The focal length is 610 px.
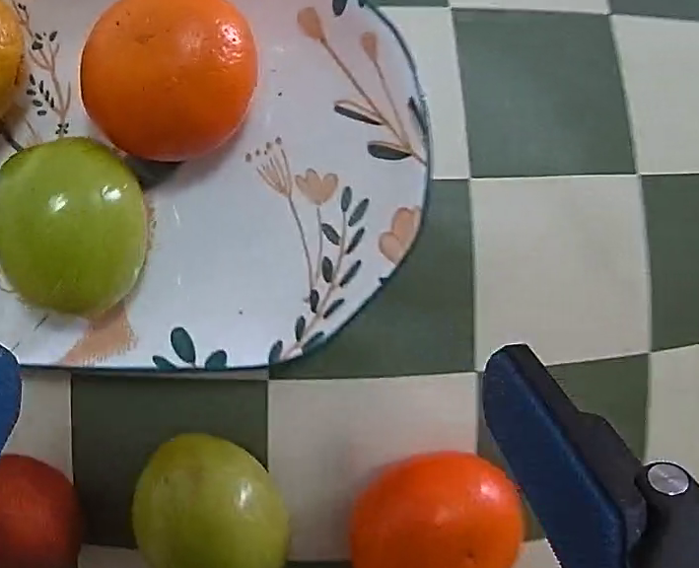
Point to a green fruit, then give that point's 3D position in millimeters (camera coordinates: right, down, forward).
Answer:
[210,516], at (-42, 76, 184)

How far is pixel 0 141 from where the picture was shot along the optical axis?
0.219m

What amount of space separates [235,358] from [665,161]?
201mm

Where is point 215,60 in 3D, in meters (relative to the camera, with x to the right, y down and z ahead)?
(-0.042, -0.071, 0.181)

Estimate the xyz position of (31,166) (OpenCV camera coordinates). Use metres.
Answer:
(-0.102, -0.036, 0.175)

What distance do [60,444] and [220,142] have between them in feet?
0.460

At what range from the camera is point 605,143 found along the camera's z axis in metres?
0.243

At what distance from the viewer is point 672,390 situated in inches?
9.50

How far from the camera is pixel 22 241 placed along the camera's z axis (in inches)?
6.83

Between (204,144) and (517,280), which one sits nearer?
(204,144)

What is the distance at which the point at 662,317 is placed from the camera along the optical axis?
24.2cm

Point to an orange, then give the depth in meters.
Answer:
[168,70], 0.177 meters

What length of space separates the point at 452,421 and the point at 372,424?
0.103 feet

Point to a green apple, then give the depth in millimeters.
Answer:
(69, 225), 178 millimeters

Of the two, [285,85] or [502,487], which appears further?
[285,85]

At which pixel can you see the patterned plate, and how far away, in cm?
(333, 201), 22.5 cm

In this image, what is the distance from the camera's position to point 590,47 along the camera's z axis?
0.801ft

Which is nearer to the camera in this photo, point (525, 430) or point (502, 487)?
point (525, 430)

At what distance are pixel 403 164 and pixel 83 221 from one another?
0.366 ft

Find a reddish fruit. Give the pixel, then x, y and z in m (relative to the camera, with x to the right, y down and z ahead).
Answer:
(24, 519), at (-0.107, 0.087, 0.178)

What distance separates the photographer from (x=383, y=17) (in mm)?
208

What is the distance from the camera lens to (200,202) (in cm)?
22.4
